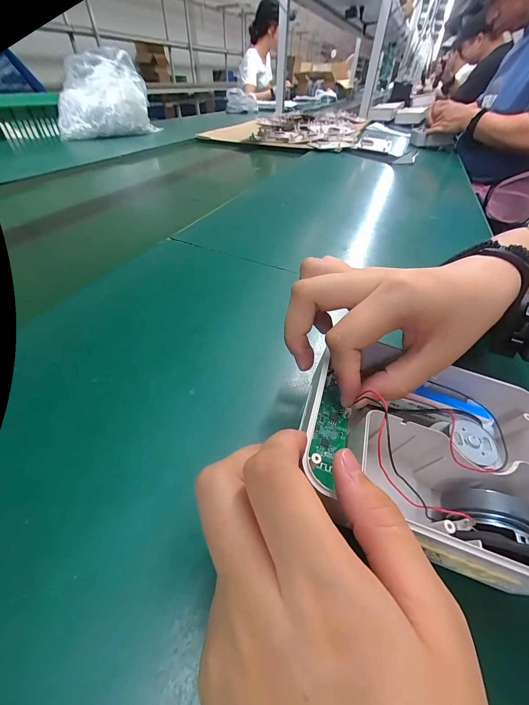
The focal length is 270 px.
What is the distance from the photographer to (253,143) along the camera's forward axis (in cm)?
87.7

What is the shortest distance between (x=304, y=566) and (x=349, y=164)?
3.432ft

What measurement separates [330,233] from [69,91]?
0.96 m

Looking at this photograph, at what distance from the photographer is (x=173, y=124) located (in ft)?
4.27

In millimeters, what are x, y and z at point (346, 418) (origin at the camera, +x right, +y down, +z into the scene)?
(48, 39, 161)

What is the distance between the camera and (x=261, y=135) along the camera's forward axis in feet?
2.93

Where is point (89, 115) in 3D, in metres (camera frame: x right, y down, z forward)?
(-0.528, -0.717, 0.817)

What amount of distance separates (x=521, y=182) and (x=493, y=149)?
136 millimetres

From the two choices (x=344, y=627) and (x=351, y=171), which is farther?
(x=351, y=171)

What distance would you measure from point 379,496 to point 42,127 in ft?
4.41

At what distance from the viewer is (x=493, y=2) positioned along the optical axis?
712 millimetres

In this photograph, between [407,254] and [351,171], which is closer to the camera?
[351,171]

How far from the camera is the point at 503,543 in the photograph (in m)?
0.11

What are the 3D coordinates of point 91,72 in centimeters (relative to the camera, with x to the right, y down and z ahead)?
(-52.8, -85.5, 82.5)

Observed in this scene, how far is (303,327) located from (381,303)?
0.04m

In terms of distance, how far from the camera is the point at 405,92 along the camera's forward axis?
1573 millimetres

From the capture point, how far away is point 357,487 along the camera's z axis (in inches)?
3.95

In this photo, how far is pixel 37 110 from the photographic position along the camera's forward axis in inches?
33.14

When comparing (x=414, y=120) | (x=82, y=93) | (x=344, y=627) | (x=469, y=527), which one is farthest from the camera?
(x=414, y=120)

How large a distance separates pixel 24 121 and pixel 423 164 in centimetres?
127.0

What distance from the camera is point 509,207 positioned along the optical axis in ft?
2.87

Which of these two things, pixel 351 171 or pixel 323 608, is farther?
pixel 351 171

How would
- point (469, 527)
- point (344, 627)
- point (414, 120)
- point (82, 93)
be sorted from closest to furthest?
1. point (344, 627)
2. point (469, 527)
3. point (82, 93)
4. point (414, 120)
